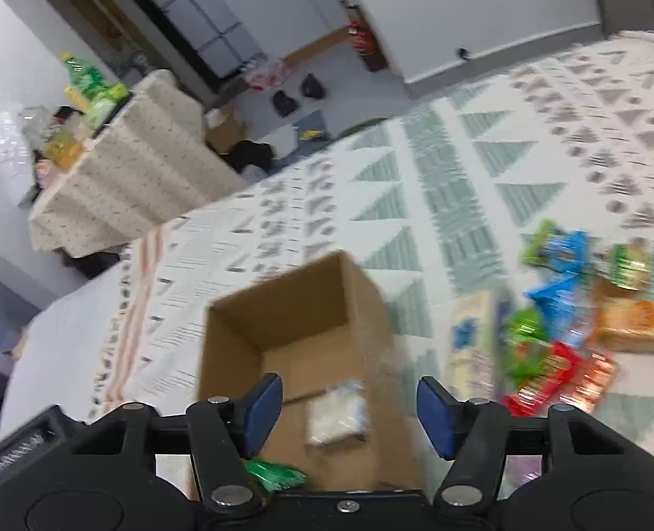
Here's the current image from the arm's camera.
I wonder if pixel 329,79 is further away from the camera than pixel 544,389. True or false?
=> true
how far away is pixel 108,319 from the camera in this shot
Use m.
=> 0.723 m
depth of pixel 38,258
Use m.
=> 1.361 m
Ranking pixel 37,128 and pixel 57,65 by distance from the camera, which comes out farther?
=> pixel 57,65
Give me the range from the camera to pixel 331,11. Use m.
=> 2.128 m
